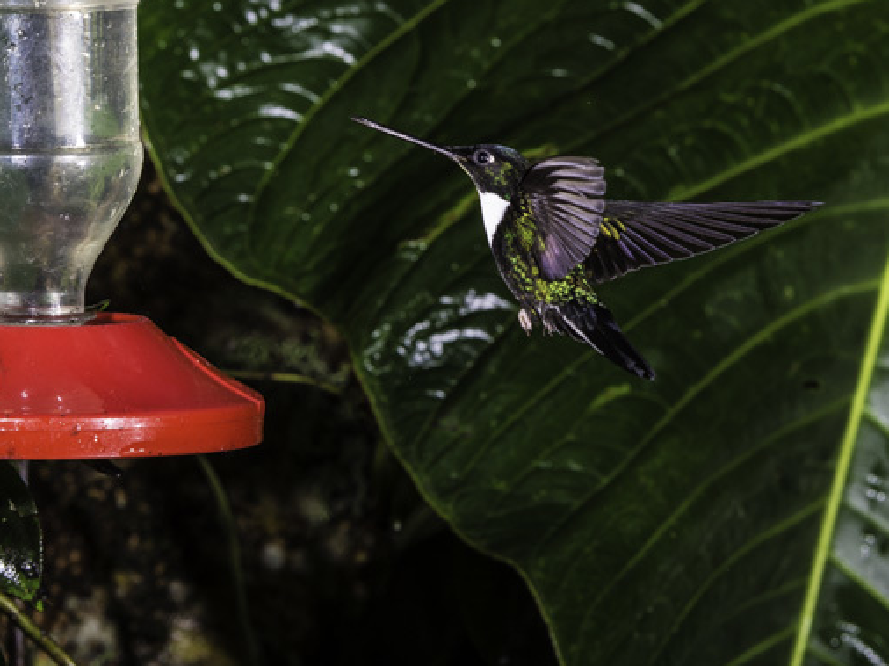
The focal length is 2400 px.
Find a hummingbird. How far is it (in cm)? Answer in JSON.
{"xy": [587, 236], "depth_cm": 72.3}
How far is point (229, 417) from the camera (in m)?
0.755
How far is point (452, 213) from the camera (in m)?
0.886
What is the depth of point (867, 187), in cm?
85.2
